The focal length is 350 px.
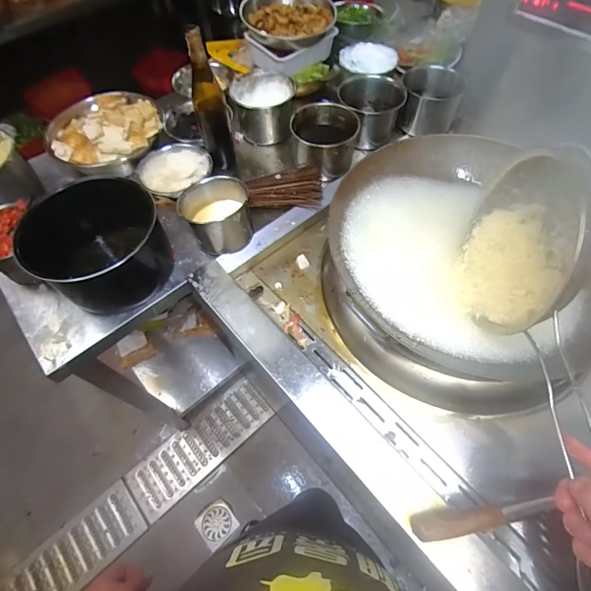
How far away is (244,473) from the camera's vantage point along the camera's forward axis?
1205 mm

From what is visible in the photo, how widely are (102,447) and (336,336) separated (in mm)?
1080

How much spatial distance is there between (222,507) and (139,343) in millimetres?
614

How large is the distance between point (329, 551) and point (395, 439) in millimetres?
279

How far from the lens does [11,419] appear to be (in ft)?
4.42

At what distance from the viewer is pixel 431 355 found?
0.55m

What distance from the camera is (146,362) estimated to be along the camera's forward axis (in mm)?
1232

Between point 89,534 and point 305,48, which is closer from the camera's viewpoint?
point 305,48

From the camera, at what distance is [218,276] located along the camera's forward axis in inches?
26.92

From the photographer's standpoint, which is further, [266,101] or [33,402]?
[33,402]

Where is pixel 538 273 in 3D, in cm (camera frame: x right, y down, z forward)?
(36.1, -3.3, 52.2)

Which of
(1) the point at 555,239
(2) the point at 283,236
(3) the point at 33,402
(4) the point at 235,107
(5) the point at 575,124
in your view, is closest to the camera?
(1) the point at 555,239

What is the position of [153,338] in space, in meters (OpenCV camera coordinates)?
(-0.506, 0.153, 1.248)

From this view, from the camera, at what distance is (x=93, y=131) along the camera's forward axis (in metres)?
0.76

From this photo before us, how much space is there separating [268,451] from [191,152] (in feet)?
3.23

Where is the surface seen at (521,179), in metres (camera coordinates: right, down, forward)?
(0.345, -0.177, 0.535)

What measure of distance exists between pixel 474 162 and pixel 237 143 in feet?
1.78

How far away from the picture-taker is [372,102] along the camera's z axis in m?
0.87

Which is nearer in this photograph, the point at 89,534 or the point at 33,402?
the point at 89,534

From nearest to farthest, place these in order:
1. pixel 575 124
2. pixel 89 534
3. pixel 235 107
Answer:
pixel 235 107 < pixel 575 124 < pixel 89 534

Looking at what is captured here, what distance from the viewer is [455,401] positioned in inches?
22.39

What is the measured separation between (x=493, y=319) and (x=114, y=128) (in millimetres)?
836

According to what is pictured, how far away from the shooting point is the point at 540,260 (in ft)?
1.73
